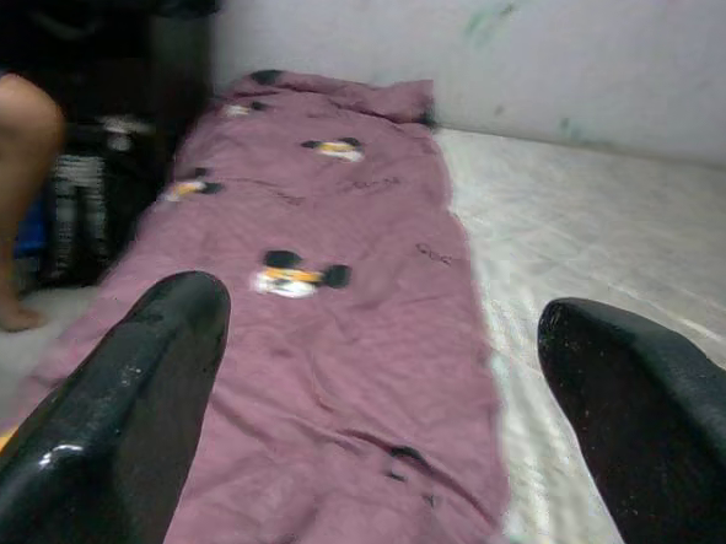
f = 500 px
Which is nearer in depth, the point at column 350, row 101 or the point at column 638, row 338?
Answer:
the point at column 638, row 338
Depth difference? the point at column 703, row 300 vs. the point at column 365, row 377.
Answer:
25.8cm
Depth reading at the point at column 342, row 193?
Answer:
87.9cm
